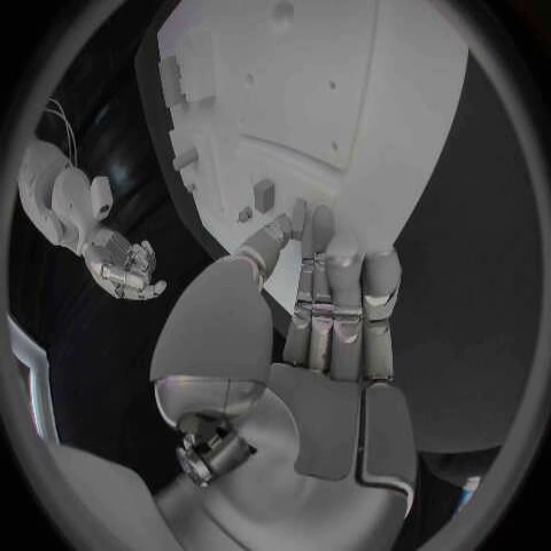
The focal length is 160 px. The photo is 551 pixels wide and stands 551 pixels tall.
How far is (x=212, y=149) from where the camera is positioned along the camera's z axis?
169 millimetres

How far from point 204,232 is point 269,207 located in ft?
1.215

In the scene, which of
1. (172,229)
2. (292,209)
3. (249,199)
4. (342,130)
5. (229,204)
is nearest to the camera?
(342,130)

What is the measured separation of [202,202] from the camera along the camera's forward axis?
29.9cm

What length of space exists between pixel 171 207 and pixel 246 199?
1.337 m

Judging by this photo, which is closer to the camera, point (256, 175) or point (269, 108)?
point (269, 108)

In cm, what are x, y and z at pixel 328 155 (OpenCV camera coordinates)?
(3.3, -6.1, 8.5)

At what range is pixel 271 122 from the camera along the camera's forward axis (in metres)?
0.097

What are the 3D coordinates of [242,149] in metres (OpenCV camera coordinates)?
(-0.034, -0.100, 0.134)

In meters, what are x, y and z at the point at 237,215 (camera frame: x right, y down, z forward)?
(-0.059, -0.071, 0.219)

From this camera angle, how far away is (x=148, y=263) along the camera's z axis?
23.0cm

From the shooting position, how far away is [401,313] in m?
0.124

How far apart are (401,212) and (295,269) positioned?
0.128 metres

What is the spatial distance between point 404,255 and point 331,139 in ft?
0.279

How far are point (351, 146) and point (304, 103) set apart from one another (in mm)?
37

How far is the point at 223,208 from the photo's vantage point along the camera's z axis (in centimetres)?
23.9

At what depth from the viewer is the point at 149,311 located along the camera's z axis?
2.284ft

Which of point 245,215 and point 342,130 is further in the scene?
point 245,215

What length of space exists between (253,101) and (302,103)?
0.159 ft

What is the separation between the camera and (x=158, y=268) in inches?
32.89

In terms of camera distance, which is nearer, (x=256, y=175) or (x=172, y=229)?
(x=256, y=175)

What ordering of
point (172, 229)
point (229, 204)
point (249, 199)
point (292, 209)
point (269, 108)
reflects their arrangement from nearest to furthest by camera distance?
1. point (269, 108)
2. point (292, 209)
3. point (249, 199)
4. point (229, 204)
5. point (172, 229)

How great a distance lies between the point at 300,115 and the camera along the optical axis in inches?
3.21
